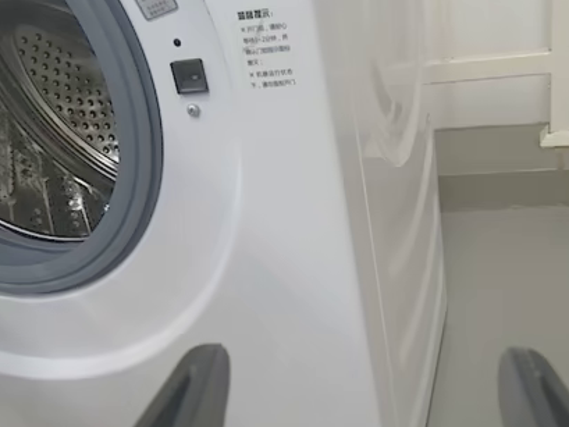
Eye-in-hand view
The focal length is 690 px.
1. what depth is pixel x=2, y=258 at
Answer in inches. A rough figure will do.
Approximately 24 inches
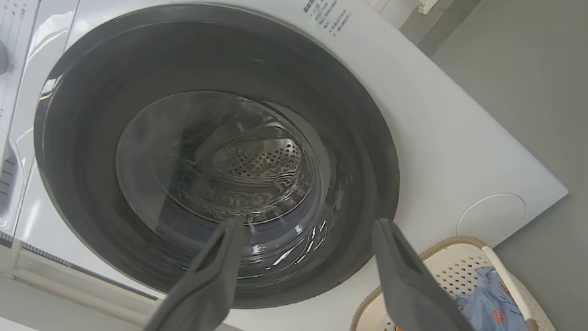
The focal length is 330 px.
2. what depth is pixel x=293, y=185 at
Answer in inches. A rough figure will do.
Approximately 21 inches
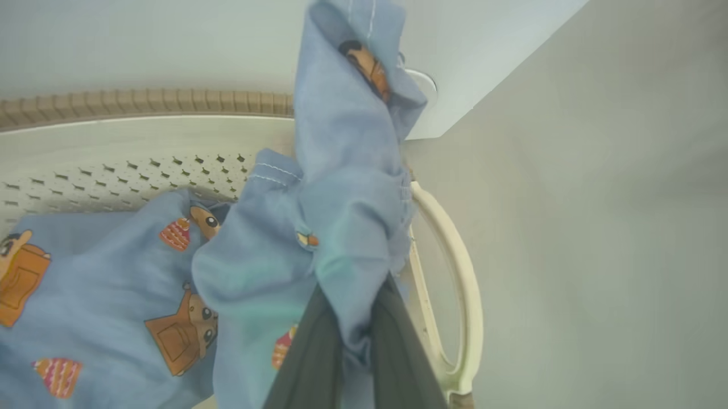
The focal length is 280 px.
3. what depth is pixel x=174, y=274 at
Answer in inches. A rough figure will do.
Approximately 7 inches
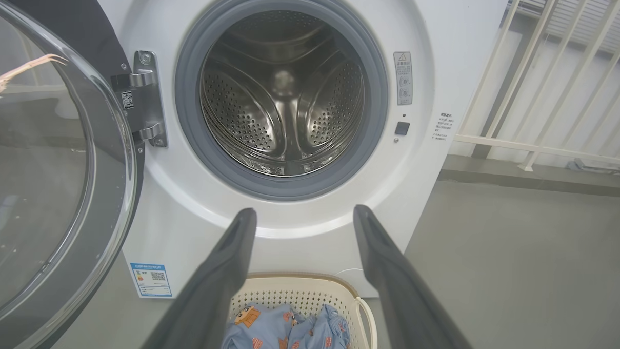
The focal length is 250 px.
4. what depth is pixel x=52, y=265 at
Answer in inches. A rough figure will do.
Approximately 10 inches
